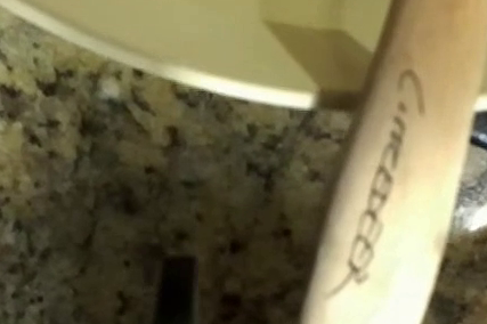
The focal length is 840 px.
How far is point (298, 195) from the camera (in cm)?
29.7
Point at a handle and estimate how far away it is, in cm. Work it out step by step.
Pixel: (389, 213)
Edges: (362, 98), (472, 127)
Span in pixels = √((472 − 362)² + (127 − 98)²) = 114 px
Actual span ≈ 1.9 cm
Depth = focal length × actual span ÷ span in pixels = 840 × 1.9 ÷ 114 = 14.0 cm
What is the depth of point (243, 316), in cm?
31.9
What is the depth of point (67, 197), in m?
0.31
